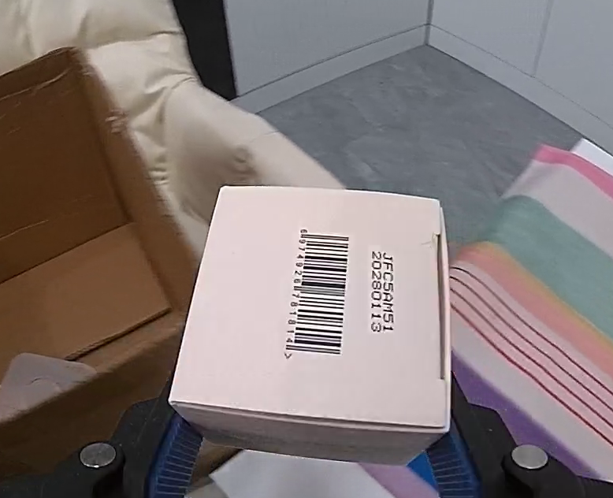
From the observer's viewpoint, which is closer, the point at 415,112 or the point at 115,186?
the point at 115,186

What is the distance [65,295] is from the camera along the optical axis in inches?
17.22

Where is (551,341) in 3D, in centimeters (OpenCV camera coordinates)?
(19.7, 7.5, 35.1)

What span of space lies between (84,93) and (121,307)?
0.647 ft

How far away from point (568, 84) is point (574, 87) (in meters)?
0.022

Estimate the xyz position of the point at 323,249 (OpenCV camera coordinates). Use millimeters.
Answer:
(3, 0, 98)

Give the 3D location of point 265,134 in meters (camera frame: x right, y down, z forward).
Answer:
(-0.035, -0.098, 0.407)

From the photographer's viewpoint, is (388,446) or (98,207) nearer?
(388,446)

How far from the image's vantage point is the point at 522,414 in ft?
1.038

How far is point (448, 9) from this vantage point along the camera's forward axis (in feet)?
4.527

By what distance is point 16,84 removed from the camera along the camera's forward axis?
0.333 meters

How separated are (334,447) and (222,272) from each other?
0.043 meters

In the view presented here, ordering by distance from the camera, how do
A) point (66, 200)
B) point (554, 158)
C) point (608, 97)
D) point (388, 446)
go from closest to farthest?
1. point (388, 446)
2. point (66, 200)
3. point (554, 158)
4. point (608, 97)

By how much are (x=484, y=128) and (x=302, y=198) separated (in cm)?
127.9

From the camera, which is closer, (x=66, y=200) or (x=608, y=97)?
(x=66, y=200)

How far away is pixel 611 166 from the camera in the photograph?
476 millimetres

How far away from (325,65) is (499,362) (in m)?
1.186

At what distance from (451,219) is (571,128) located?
0.568 m

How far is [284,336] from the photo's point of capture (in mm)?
89

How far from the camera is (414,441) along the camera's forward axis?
0.088 meters

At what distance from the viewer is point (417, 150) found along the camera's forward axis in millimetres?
1188

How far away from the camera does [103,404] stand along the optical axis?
18.3 centimetres

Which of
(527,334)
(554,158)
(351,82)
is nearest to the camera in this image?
(527,334)
